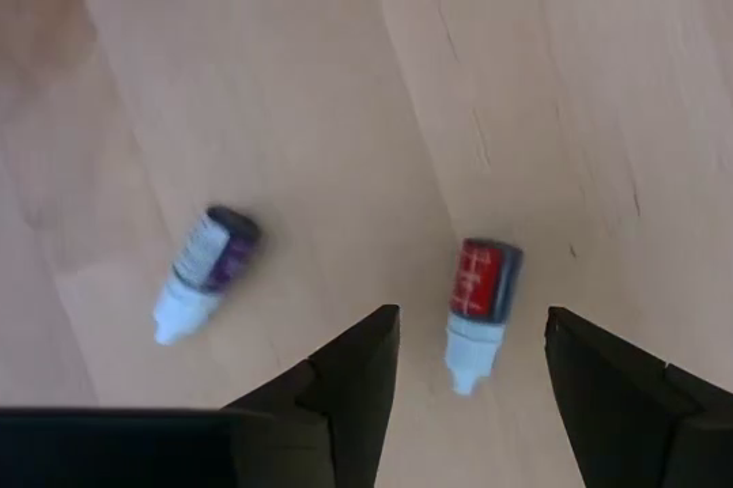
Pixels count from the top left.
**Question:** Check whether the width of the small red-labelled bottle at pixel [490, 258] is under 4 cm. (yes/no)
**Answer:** Yes.

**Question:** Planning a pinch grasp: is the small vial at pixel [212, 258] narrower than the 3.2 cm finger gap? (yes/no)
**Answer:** Yes.

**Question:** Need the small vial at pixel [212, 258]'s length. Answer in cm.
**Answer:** Around 5.1 cm.

